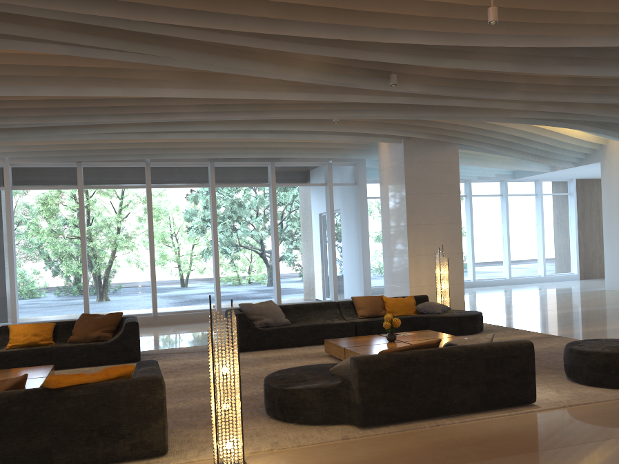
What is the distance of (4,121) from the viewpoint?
355 inches

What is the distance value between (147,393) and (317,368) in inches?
74.8

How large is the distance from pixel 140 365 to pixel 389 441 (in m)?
2.08

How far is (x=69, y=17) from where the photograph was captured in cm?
529

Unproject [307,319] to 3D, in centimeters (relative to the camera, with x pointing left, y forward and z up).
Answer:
(3, 974, -140)

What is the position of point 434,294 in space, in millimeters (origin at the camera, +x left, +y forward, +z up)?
(-2542, 12390, -1266)

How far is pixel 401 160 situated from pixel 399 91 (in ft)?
14.2

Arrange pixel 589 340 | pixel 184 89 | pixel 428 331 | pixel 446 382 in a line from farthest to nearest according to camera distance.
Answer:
pixel 428 331, pixel 184 89, pixel 589 340, pixel 446 382

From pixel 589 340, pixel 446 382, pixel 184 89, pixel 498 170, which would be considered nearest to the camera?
pixel 446 382

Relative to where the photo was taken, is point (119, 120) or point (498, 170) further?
point (498, 170)

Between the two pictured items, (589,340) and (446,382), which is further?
(589,340)

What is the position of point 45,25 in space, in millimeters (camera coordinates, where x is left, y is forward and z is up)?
(2391, 5660, 1868)

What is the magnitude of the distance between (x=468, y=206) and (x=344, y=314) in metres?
11.2

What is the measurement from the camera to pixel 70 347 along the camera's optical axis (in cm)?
815

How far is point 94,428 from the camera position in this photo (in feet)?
13.8

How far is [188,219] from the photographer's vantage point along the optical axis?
13.6 m

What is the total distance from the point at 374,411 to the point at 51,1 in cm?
419

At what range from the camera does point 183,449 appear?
4.51 metres

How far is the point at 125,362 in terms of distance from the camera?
8.36 meters

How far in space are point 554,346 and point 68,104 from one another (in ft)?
24.8

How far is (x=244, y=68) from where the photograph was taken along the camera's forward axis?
686 centimetres

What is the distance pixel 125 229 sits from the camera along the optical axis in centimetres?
1323

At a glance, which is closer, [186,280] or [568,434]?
[568,434]
